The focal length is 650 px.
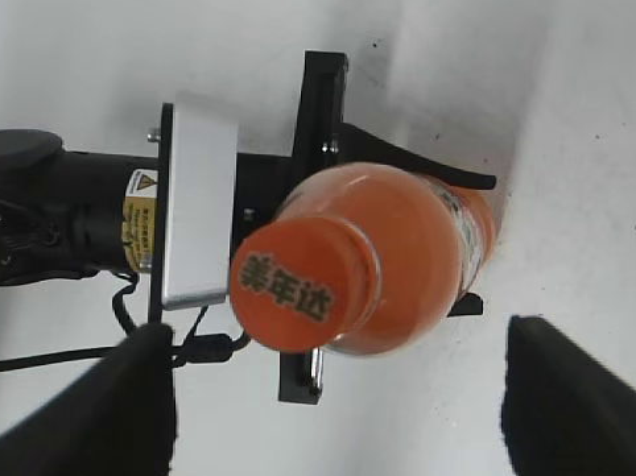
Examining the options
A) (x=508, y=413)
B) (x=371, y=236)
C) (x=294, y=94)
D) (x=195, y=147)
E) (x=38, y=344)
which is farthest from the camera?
(x=38, y=344)

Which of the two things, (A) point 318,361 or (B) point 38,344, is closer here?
(A) point 318,361

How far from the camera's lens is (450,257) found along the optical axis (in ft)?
0.66

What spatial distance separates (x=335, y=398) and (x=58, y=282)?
22.1cm

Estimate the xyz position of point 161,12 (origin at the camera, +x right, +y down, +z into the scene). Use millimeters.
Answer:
(-102, -147, 429)

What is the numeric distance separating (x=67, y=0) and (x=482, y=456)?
15.85 inches

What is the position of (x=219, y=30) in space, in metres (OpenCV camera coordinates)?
(-0.062, -0.131, 0.415)

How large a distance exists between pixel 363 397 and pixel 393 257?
0.782 feet

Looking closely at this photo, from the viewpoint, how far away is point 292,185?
0.993 ft

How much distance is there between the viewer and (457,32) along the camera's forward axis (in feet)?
1.19

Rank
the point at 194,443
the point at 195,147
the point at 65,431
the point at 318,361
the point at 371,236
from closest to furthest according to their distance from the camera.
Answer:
the point at 65,431, the point at 371,236, the point at 195,147, the point at 318,361, the point at 194,443

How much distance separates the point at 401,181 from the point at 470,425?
223 millimetres

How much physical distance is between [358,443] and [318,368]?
0.09 metres

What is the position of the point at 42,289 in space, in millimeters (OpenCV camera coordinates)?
(-200, 37, 484)

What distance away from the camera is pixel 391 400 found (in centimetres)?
39.4

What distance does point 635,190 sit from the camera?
336 millimetres

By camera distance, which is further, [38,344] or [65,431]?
[38,344]

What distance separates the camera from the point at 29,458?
0.08 meters

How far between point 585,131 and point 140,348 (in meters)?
0.30

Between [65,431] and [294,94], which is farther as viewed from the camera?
[294,94]

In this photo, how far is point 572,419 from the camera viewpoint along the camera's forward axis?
8.8cm

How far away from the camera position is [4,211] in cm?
31.4

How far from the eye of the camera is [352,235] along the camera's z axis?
165 mm
